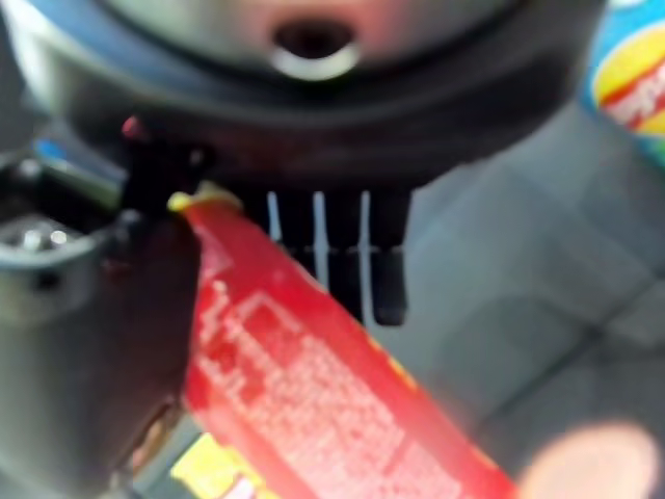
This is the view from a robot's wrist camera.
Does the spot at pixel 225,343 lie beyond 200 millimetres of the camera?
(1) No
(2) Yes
(1) No
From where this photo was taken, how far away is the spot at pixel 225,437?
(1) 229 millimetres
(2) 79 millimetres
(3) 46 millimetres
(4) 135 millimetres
(2) 79 millimetres
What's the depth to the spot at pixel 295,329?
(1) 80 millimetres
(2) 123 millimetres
(1) 80 millimetres
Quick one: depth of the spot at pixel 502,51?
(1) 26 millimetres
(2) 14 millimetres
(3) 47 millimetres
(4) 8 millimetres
(3) 47 millimetres
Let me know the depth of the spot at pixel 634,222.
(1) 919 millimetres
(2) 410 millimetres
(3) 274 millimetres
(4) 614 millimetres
(3) 274 millimetres
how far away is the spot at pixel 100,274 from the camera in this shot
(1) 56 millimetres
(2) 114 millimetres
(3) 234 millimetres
(1) 56 millimetres
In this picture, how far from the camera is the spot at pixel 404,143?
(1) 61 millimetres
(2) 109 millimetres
(1) 61 millimetres
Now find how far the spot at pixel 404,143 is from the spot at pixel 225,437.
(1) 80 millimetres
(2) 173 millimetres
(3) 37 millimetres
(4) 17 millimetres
(1) 80 millimetres
